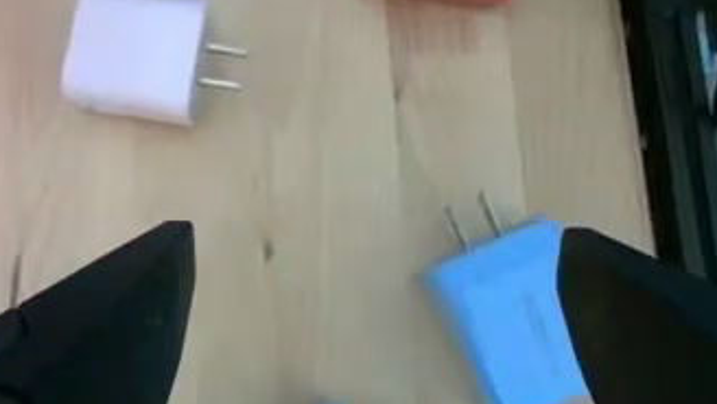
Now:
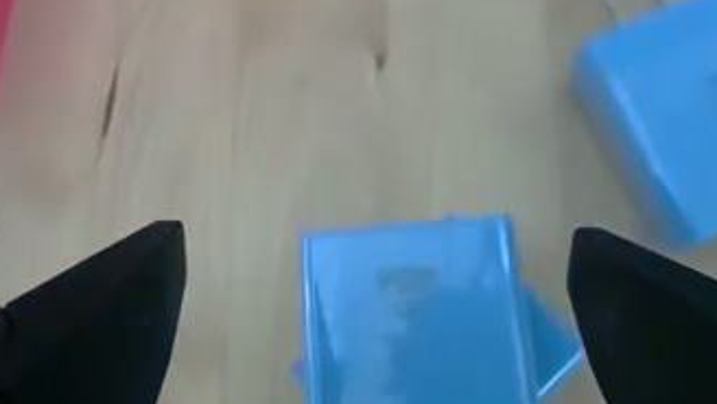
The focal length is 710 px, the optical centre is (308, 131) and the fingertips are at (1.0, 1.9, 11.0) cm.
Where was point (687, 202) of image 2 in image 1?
[505, 392]
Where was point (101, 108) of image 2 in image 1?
[7, 286]
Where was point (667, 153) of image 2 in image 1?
[497, 355]
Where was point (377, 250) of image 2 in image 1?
out of view
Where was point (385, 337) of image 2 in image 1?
out of view
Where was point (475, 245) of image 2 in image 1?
out of view
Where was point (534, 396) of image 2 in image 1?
out of view
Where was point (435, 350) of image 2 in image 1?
out of view
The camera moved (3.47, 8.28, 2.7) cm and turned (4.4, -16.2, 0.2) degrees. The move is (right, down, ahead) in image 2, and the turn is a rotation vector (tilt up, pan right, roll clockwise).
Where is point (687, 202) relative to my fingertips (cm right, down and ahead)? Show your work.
Match in image 1: (505, 392)
Lens distortion: small
Corrected for the turn = (505, 392) rotated by (-4.4, 16.2, -0.2) degrees = (760, 496)
Shift in y = 496 - 202 = 294 px
Pixels from centre = 496 - 131 = 365 px
Depth = (focal length · move down - pixels from centre · move ahead) / shift = (710 · 8.28 - 365 · 2.7) / 294 = (5878.8 - 985.5) / 294 = 4893.3 / 294 = 16.6 cm
Right of the camera = (x - centre x) · depth / focal length = (687 - 308) · 16.6 / 710 = 8.9 cm
Down from the camera = (y - centre y) · depth / focal length = (202 - 131) · 16.6 / 710 = 1.7 cm
Offset = (right, down, depth) - fingertips = (8.9, 1.7, 16.6) - (1.0, 1.9, 11.0) = (7.9, -0.2, 5.6) cm
Would the fingertips close on that exact spot? no
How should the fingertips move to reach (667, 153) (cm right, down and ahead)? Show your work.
Match in image 1: (497, 355)
Lens distortion: small
Corrected for the turn = (497, 355) rotated by (-4.4, 16.2, -0.2) degrees = (748, 450)
Shift in y = 450 - 153 = 297 px
Pixels from centre = 450 - 131 = 319 px
Depth = (focal length · move down - pixels from centre · move ahead) / shift = (710 · 8.28 - 319 · 2.7) / 297 = (5878.8 - 861.3) / 297 = 5017.5 / 297 = 16.9 cm
Right of the camera = (x - centre x) · depth / focal length = (667 - 308) · 16.9 / 710 = 8.5 cm
Down from the camera = (y - centre y) · depth / focal length = (153 - 131) · 16.9 / 710 = 0.5 cm
Offset = (right, down, depth) - fingertips = (8.5, 0.5, 16.9) - (1.0, 1.9, 11.0) = (7.5, -1.4, 5.9) cm
Would the fingertips close on that exact spot? no
